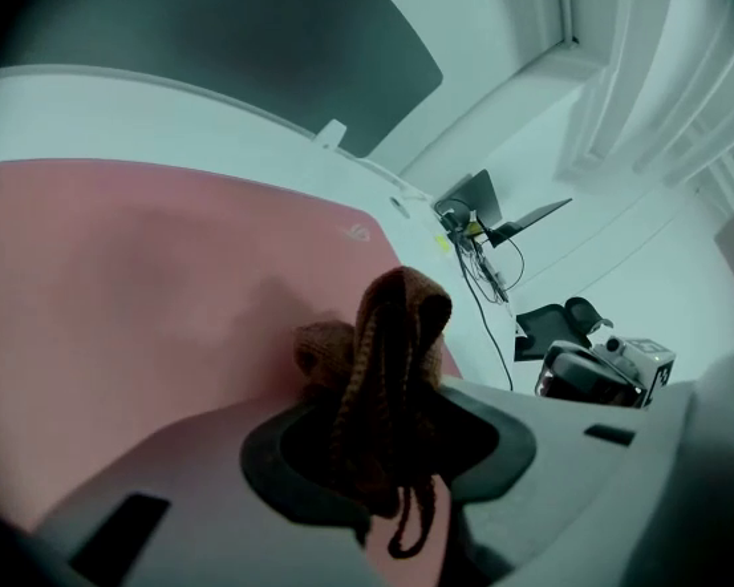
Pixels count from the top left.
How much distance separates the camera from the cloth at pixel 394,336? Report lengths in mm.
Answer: Roughly 89 mm.
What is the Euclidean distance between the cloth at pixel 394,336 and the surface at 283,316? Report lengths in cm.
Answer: Roughly 8.0 cm.
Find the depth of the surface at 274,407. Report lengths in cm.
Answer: Roughly 9.9 cm.
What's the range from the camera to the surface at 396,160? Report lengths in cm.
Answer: Roughly 71.9 cm.
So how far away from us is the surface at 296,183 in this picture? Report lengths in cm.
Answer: Roughly 21.3 cm.
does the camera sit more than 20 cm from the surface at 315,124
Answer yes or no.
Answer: Yes.
